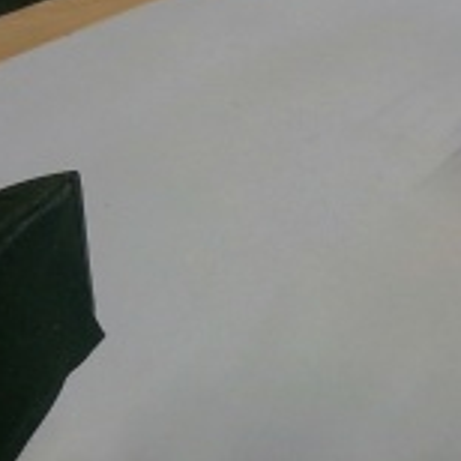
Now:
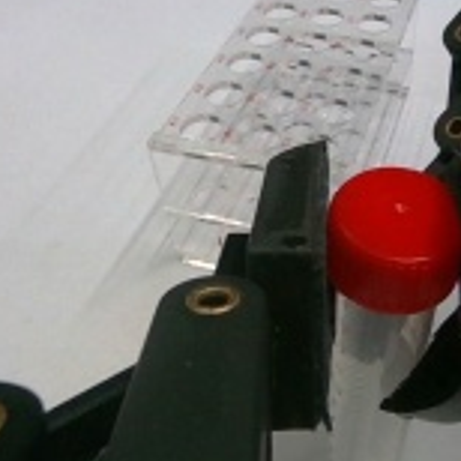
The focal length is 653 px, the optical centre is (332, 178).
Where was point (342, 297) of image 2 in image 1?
moved
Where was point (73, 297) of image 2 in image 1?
[413, 172]
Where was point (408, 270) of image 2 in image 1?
moved
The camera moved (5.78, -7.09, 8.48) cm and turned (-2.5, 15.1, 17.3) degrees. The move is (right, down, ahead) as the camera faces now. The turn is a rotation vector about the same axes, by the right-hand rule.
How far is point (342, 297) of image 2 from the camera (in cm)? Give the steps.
Match in image 1: it moved, so can't triangulate
Estimated depth ≈ 10.4 cm
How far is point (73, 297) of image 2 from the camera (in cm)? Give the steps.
Match in image 1: (413, 172)
Lens distortion: small
Corrected for the turn = (413, 172) rotated by (2.5, -15.1, -17.3) degrees = (233, 146)
Shift in x = 233 - 73 = 160 px
Pixels from centre = 233 - 332 = -99 px
Depth = (focal length × move right - pixels from centre × move ahead) / shift = (653 × 5.78 - (-99) × 8.48) / 160 = (3774.34 - (-839.52)) / 160 = 4613.86 / 160 = 28.8 cm
